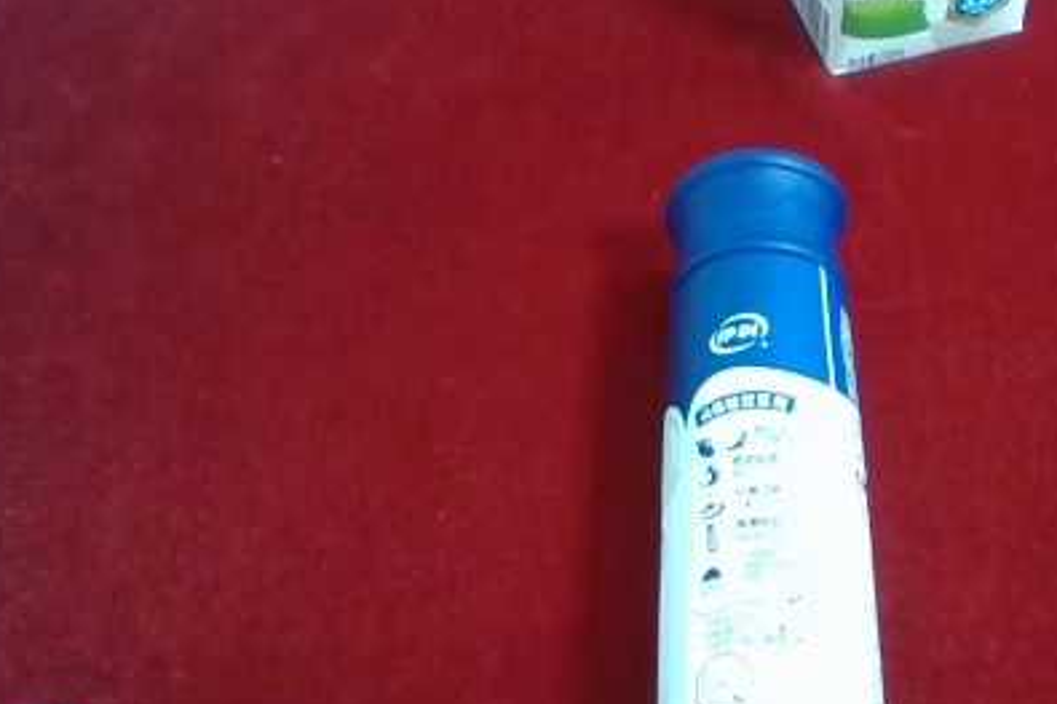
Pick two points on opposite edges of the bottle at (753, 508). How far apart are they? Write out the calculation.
Physical size ≈ 4.6 cm
Edges: (662, 508), (865, 508)
Apparent size = 865 - 662 = 203 px
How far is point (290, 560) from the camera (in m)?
0.397
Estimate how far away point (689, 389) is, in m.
0.381
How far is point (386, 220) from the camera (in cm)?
45.6
